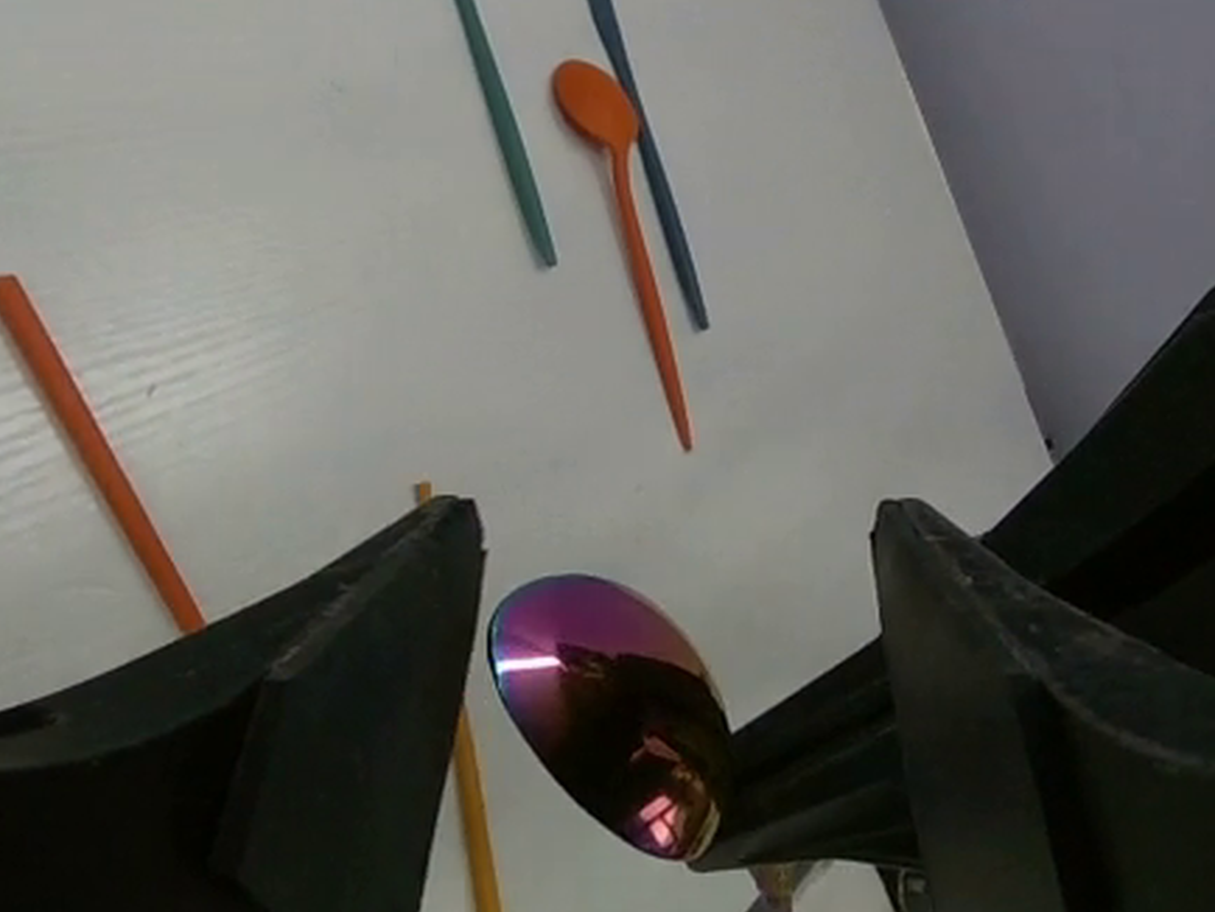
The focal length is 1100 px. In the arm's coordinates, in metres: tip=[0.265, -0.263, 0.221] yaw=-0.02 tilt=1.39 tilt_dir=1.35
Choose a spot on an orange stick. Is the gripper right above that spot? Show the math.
Orange stick: at (4, 292)
Where the gripper would land: (107, 686)
Gap right in the picture: about -0.048 m
Gap up in the picture: about 0.094 m
Picture right, in the arm's axes = (cos(yaw), sin(yaw)) = (cos(-0.02), sin(-0.02)) = (1.000, -0.020)
Picture up, in the arm's axes = (-sin(yaw), cos(yaw)) = (0.020, 1.000)
Move = gap right * picture right + gap up * picture up = -0.048 * (1.000, -0.020) + 0.094 * (0.020, 1.000) = (-0.046, 0.095) m
Target = tip + move = (0.265, -0.263) + (-0.046, 0.095) = (0.219, -0.168) m
Length of the move = sqrt((-0.046)^2 + 0.095^2) = 0.106 m
Lined up (within 0.02 m)? 0.106 >= 0.02, so no
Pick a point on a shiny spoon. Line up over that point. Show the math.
Shiny spoon: at (608, 692)
Where the gripper would land: (107, 686)
Gap right in the picture: about -0.012 m, ignoring height (the point only appears right of the landing spot because of the viewpoint)
Gap up in the picture: about -0.025 m
Picture right, in the arm's axes = (cos(yaw), sin(yaw)) = (cos(-0.02), sin(-0.02)) = (1.000, -0.020)
Picture up, in the arm's axes = (-sin(yaw), cos(yaw)) = (0.020, 1.000)
Move = gap right * picture right + gap up * picture up = -0.012 * (1.000, -0.020) + (-0.025) * (0.020, 1.000) = (-0.013, -0.025) m
Target = tip + move = (0.265, -0.263) + (-0.013, -0.025) = (0.252, -0.288) m
Length of the move = sqrt((-0.013)^2 + (-0.025)^2) = 0.028 m
Lined up before moving (within 0.02 m)? 0.028 >= 0.02, so no
